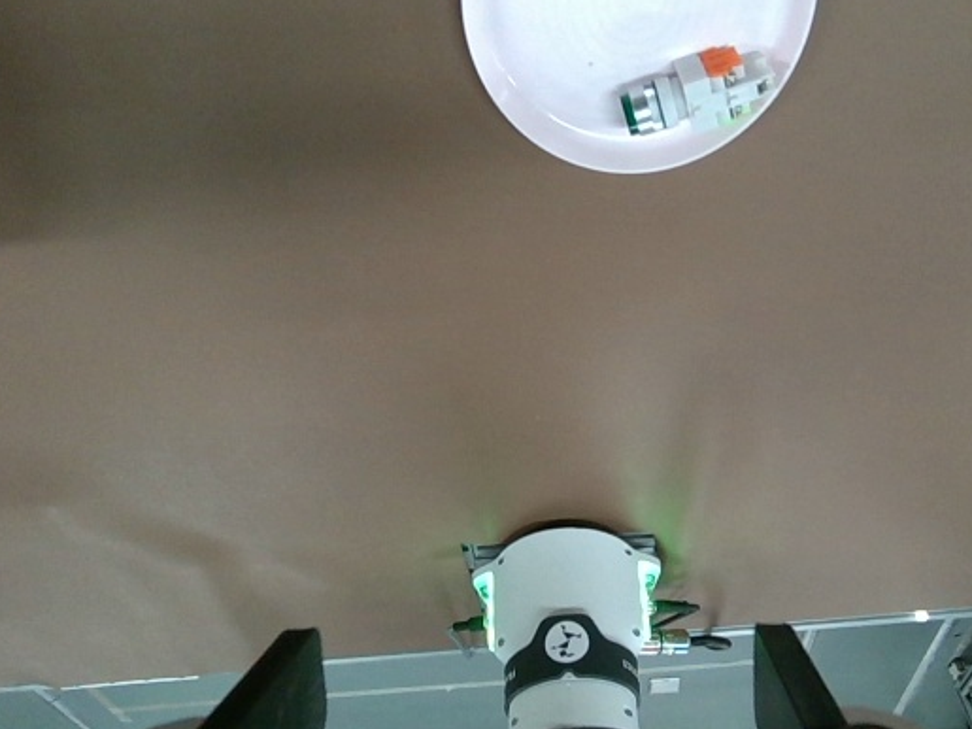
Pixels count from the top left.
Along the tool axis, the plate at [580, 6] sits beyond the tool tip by 25.1 cm.
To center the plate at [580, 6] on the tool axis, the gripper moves 0.9 cm right and 22.7 cm up.
